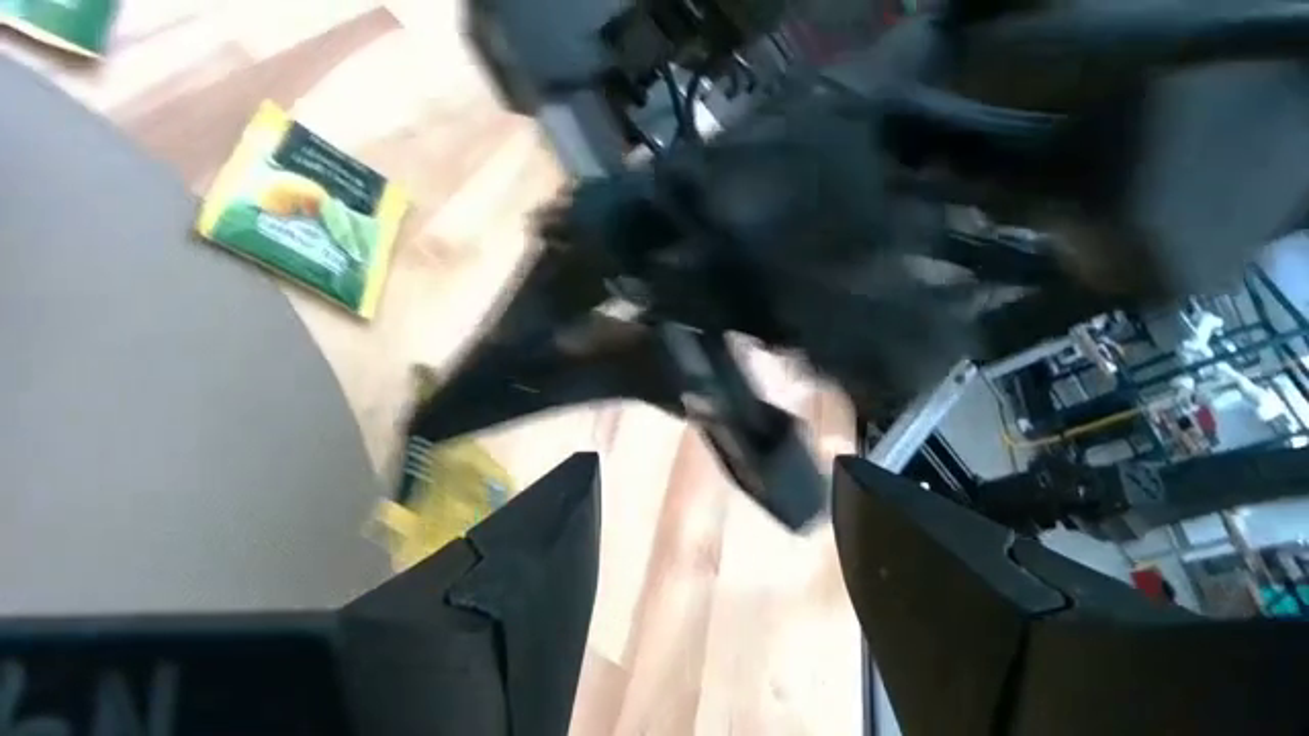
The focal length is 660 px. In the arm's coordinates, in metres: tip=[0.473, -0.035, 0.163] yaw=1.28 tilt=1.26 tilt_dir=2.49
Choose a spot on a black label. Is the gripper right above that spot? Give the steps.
Black label: pixel (307, 154)
Spot straight below the gripper: (281, 698)
Offset right in the image: about -0.073 m (measured parallel to the ground, though from here the point appears right of the landing spot)
Offset up in the image: about 0.192 m
Image right, in the arm's axes = (cos(yaw), sin(yaw)) = (cos(1.28), sin(1.28)) = (0.287, 0.958)
Image up, in the arm's axes = (-sin(yaw), cos(yaw)) = (-0.958, 0.287)
Move = offset right * image right + offset up * image up = -0.073 * (0.287, 0.958) + 0.192 * (-0.958, 0.287) = (-0.205, -0.015) m
New position = tip + move = (0.473, -0.035) + (-0.205, -0.015) = (0.268, -0.050) m
Length of the move = sqrt((-0.205)^2 + (-0.015)^2) = 0.206 m
Lined up (within 0.02 m)? 0.206 >= 0.02, so no
